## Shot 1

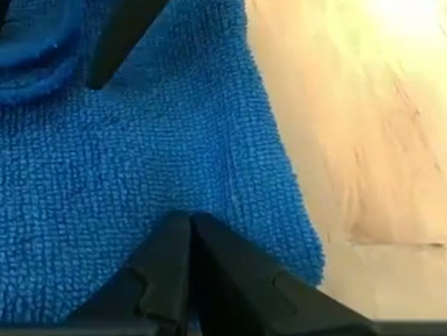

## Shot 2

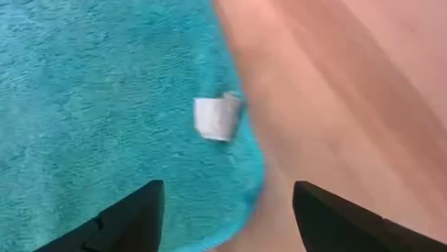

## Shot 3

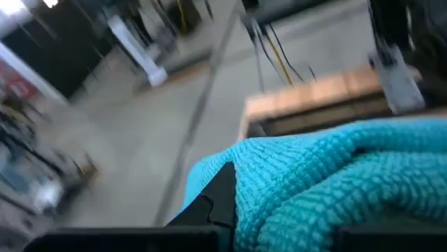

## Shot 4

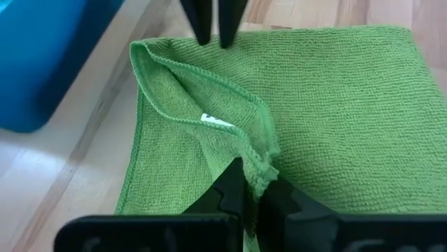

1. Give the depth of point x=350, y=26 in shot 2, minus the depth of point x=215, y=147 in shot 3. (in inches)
-76.5 in
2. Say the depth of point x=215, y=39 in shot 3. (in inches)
149.1 in
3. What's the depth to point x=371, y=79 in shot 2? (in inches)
6.3 in
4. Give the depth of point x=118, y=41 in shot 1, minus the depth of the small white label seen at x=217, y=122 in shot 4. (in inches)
-0.8 in
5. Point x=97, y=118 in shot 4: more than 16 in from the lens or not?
no
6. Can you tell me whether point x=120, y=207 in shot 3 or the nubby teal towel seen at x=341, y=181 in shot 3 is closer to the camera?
the nubby teal towel seen at x=341, y=181 in shot 3
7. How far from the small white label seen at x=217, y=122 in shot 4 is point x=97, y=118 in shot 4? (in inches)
4.6 in
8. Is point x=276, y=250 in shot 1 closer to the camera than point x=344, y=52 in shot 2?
yes
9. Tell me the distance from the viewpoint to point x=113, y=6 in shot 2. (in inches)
7.1 in
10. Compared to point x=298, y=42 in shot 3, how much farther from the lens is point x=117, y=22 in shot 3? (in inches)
32.2 in
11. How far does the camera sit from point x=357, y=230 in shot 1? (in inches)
5.4 in
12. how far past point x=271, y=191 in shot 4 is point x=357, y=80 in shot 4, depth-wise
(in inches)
2.7 in
